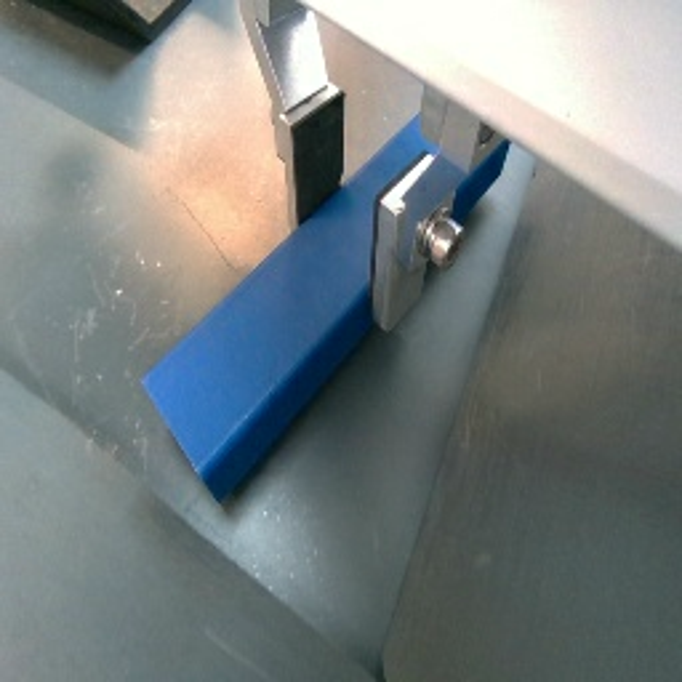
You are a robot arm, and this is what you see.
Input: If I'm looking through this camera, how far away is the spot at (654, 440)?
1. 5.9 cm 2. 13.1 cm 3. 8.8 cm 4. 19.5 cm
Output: 3
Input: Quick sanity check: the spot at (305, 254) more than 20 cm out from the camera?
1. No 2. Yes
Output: 1
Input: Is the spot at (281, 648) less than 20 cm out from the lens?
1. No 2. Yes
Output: 2
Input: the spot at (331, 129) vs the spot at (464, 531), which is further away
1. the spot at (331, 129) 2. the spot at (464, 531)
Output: 1
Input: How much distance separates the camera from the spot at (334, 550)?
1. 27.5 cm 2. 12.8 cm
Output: 2
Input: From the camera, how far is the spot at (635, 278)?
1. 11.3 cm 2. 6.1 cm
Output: 1
